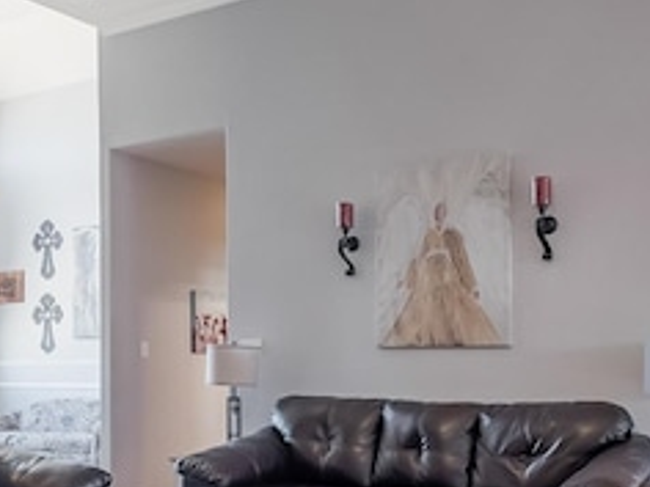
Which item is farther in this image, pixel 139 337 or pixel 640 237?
pixel 139 337

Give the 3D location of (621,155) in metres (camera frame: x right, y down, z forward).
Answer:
(1.51, -0.44, 4.87)

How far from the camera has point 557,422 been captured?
459cm

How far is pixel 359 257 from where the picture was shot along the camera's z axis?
223 inches

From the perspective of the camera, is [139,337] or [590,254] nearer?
[590,254]

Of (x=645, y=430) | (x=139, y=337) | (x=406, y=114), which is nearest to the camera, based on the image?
(x=645, y=430)

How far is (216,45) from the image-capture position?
21.0 ft

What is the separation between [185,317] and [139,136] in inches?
58.9

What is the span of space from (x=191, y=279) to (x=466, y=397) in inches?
115

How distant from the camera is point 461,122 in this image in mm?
5392

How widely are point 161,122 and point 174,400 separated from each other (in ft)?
7.08

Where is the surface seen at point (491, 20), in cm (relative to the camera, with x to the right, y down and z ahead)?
(92, -123, 535)

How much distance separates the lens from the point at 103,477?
4.30 m

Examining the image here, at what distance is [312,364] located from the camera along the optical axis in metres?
5.79

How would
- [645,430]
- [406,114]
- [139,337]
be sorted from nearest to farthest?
[645,430] → [406,114] → [139,337]

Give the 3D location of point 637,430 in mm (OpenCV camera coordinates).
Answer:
(1598, 970, 4704)

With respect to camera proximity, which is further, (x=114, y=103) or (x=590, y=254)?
(x=114, y=103)

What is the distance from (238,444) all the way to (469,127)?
2234mm

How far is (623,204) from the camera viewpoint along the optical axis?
483 centimetres

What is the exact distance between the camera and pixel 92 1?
6.55 meters

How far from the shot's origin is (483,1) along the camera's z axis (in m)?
5.39

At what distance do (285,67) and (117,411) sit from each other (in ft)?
8.94

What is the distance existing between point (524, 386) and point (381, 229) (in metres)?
1.27
